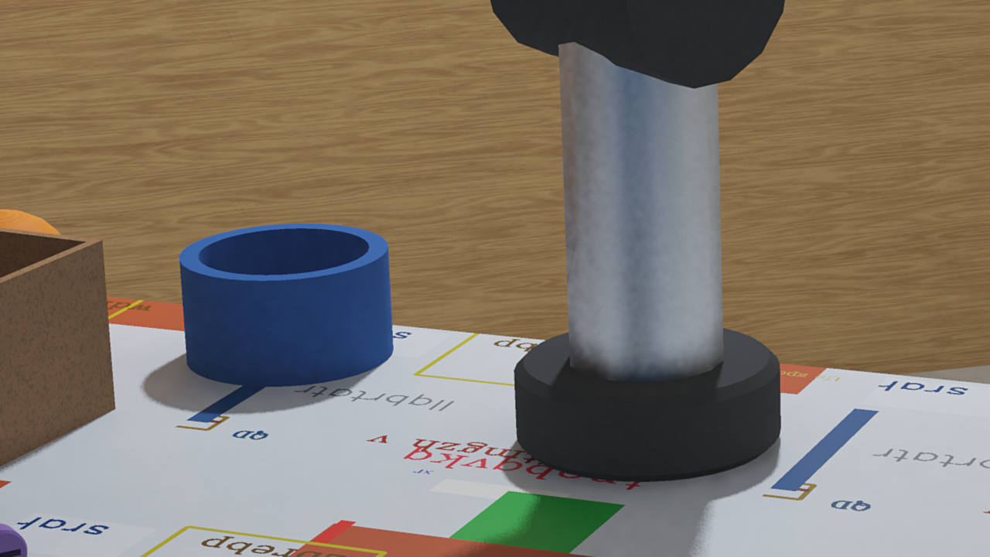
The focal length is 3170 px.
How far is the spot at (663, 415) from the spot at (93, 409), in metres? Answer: 0.26
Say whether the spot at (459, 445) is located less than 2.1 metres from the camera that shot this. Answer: Yep
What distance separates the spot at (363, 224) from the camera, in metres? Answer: 4.16
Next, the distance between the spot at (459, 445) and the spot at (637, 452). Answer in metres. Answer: 0.09
